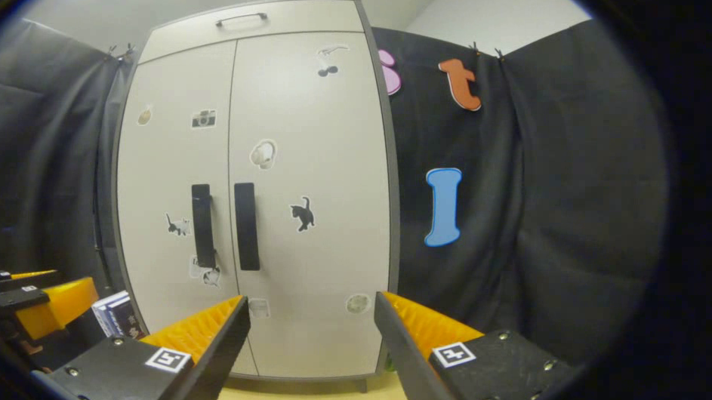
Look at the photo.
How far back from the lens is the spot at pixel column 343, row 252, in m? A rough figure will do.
Roughly 0.37 meters
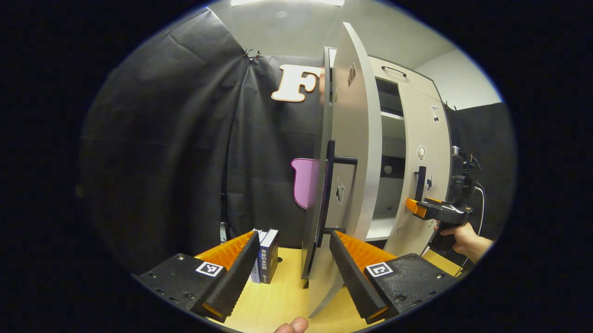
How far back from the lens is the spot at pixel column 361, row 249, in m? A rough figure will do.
Roughly 0.10 meters
